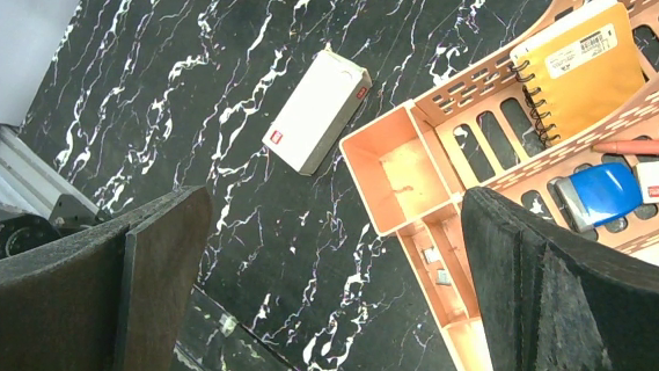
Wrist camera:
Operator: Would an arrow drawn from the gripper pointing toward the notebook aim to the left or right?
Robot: right
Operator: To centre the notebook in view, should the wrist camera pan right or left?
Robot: right
